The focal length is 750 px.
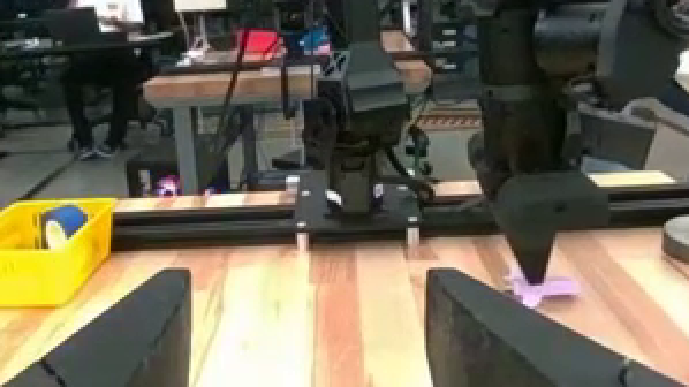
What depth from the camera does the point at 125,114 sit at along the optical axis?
4.31 m

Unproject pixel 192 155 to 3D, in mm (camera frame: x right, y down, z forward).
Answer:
(-436, -108, 2083)

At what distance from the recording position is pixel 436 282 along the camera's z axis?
10.7cm

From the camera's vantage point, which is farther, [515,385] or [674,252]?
[674,252]

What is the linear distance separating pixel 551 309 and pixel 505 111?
6.32 inches

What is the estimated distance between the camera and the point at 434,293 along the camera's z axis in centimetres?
10.6

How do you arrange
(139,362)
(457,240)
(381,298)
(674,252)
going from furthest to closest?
1. (457,240)
2. (674,252)
3. (381,298)
4. (139,362)

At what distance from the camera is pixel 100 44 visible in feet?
12.10

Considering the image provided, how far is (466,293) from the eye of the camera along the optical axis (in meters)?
0.10

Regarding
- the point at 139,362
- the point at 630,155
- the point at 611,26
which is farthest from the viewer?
the point at 630,155

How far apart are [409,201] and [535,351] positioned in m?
0.68

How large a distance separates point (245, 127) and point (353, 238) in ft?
7.50

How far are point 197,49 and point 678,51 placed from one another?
196.1 centimetres

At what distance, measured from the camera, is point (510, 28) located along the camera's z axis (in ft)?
1.71

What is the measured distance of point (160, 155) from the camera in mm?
2668

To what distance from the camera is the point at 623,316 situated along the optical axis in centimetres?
58.1

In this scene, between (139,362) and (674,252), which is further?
(674,252)

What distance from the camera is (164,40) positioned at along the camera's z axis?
362.8 centimetres

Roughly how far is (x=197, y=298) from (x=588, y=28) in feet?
1.22

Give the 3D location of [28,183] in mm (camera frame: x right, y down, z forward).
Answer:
(-1766, -57, 3977)

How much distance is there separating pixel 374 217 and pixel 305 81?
4.121ft

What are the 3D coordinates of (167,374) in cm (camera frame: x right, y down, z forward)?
(-2.0, 2.0, 8.3)

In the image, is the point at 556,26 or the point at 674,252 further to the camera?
the point at 674,252
